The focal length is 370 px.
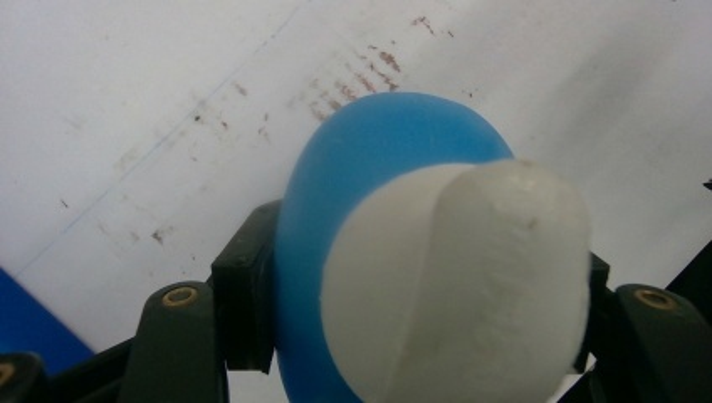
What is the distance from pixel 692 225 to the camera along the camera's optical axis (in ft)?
0.808

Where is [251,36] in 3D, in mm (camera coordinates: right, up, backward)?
(-65, 103, -225)

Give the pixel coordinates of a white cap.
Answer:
(469, 277)

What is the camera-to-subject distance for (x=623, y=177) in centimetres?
24.3

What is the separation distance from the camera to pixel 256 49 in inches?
8.87

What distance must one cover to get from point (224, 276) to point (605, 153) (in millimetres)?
261

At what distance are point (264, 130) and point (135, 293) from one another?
127mm

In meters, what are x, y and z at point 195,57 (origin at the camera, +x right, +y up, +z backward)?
(-0.099, 0.089, -0.223)

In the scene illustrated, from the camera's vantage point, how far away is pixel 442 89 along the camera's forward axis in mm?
234

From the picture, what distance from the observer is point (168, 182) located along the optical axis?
22.2 cm

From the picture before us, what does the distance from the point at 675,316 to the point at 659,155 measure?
0.780 feet

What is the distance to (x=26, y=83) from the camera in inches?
8.54

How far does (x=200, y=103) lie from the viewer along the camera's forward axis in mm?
223

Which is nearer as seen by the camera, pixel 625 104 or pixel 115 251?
pixel 115 251

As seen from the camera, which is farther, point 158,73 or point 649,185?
point 649,185

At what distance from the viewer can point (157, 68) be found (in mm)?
221

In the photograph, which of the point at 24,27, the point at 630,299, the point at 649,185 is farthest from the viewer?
the point at 649,185

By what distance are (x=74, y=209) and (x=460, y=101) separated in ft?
0.814
